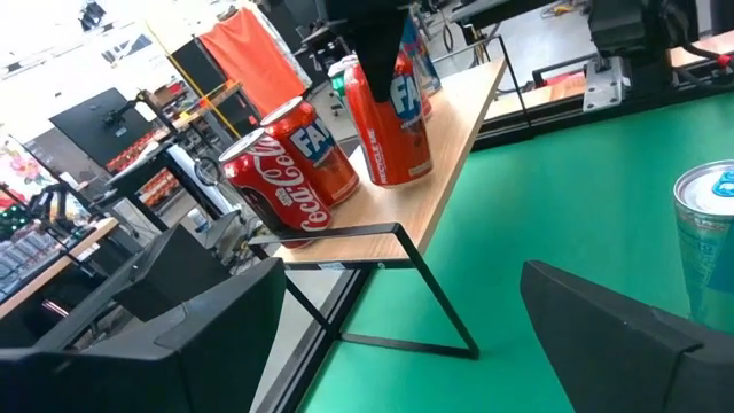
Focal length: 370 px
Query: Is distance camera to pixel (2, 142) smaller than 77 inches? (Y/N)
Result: N
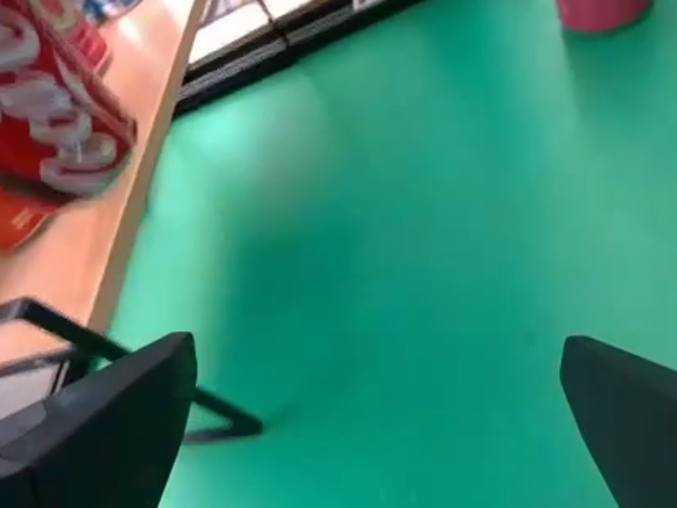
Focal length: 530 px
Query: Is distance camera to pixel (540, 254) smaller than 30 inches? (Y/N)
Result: Y
